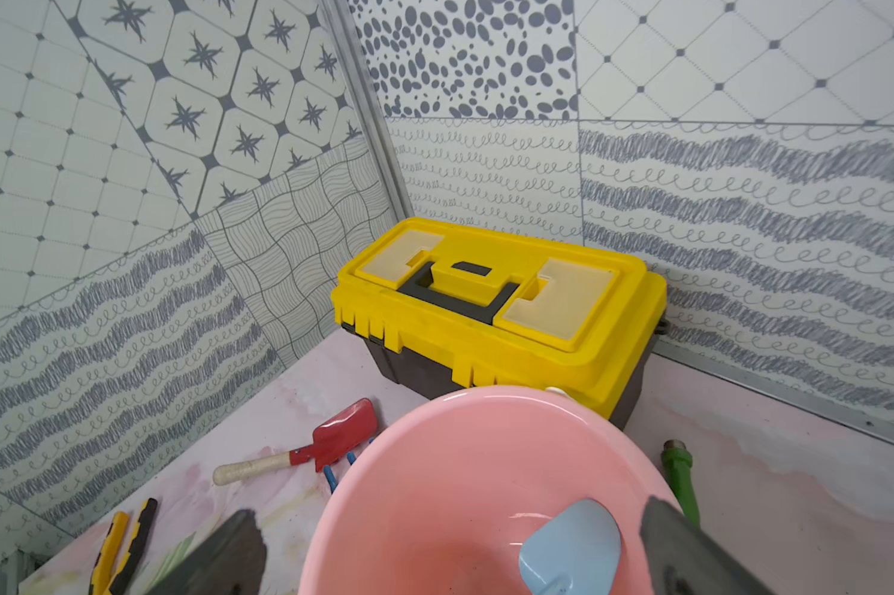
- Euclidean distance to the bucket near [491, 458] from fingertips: 240 mm
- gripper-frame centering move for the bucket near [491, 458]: right: 33 mm, down: 163 mm
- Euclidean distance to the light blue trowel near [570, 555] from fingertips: 238 mm
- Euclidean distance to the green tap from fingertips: 379 mm
